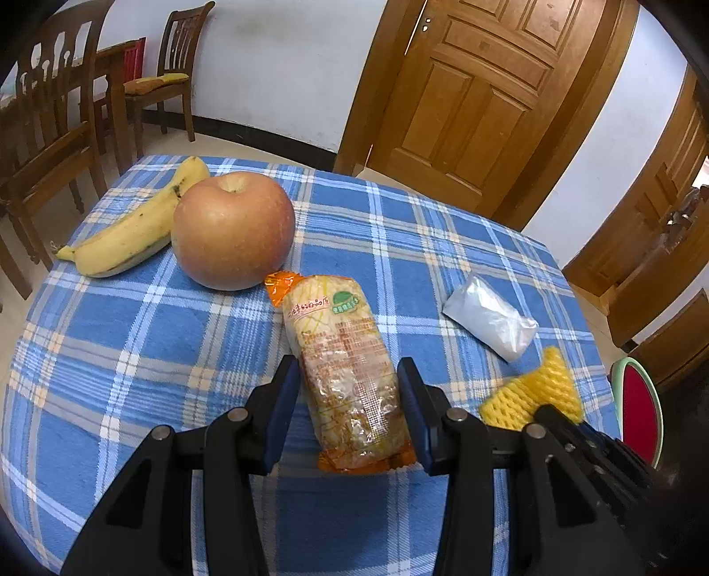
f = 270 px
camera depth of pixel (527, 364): 183 mm
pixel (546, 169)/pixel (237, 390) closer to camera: Pixel (237, 390)
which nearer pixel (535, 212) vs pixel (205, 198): Pixel (205, 198)
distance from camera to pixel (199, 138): 1312 mm
